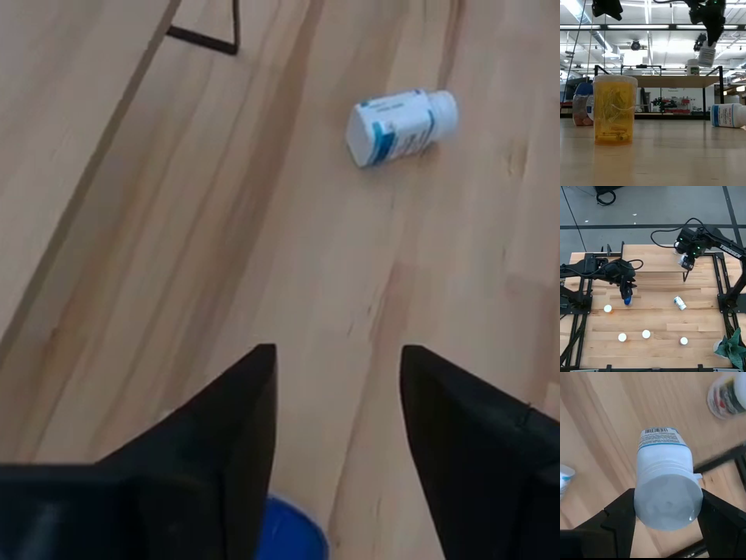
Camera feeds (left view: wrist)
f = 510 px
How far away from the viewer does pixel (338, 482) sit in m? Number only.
0.351
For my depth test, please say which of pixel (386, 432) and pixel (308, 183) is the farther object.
pixel (308, 183)
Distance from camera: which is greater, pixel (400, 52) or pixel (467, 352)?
pixel (400, 52)
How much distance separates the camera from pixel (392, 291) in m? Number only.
0.397
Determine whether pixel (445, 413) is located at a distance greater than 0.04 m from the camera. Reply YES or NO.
YES
